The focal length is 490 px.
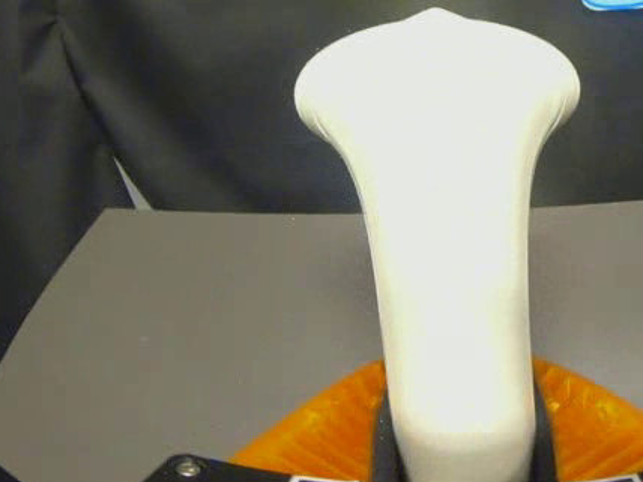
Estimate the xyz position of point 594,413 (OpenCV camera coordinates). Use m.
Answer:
(0.062, 0.053, 0.102)

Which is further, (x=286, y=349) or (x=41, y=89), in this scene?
(x=41, y=89)

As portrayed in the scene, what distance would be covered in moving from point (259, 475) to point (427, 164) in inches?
3.66

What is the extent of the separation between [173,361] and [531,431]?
25.1 cm

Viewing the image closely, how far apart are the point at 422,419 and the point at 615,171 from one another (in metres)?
0.718

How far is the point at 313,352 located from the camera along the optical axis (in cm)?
28.1

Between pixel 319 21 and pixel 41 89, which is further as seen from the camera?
pixel 41 89

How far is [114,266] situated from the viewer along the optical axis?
40.4 cm

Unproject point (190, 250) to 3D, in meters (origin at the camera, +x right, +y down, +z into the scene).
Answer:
(-0.107, 0.012, 0.391)

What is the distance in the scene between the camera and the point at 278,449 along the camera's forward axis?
104 mm

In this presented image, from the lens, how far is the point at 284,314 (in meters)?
0.310

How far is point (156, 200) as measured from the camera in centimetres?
92.9

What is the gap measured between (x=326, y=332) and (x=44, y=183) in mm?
681

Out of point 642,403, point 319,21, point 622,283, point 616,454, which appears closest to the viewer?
point 616,454

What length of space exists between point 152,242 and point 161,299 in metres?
0.080

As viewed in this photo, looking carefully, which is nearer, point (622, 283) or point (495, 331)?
point (495, 331)

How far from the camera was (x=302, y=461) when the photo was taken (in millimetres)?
99

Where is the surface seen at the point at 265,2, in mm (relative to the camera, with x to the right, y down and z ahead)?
(-102, -385, 638)

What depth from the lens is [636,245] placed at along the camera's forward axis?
257mm

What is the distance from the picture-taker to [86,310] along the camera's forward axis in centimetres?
37.0

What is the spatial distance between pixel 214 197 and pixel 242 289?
59.6cm

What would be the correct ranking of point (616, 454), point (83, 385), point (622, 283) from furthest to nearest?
point (83, 385) > point (622, 283) > point (616, 454)

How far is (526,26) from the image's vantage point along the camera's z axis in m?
0.564
